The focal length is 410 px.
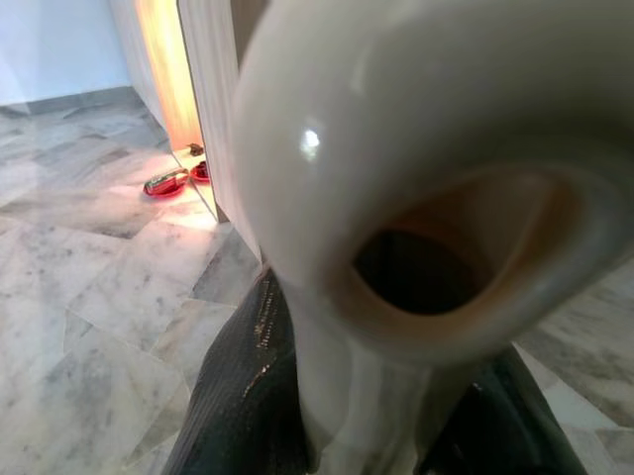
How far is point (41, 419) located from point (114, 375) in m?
0.149

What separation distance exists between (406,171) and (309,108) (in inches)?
0.70

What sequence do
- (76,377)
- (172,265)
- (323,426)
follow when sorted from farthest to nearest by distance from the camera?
1. (172,265)
2. (76,377)
3. (323,426)

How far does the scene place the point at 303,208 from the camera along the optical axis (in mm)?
66

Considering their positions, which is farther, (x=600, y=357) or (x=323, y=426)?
(x=600, y=357)

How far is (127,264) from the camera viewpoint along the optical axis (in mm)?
1197

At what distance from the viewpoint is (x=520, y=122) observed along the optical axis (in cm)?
5.4

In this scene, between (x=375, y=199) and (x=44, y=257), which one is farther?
(x=44, y=257)

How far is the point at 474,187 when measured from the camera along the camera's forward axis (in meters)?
0.068

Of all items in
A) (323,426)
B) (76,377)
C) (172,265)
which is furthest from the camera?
(172,265)

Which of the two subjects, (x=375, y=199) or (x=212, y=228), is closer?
(x=375, y=199)

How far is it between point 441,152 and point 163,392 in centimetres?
94.3

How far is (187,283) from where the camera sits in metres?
1.124

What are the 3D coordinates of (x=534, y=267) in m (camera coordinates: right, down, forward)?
(0.034, 0.005, 0.063)

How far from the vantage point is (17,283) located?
115.1 centimetres

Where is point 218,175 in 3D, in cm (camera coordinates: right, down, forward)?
(-27.9, -17.3, 114.2)

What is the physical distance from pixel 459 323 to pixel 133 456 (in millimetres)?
897

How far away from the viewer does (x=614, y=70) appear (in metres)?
0.052

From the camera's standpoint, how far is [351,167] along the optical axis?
60mm

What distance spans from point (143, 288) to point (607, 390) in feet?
3.746

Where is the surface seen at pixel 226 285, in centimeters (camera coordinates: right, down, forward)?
(-25.0, 13.4, 111.2)

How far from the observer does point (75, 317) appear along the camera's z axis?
1043 mm

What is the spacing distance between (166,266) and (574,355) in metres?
1.075
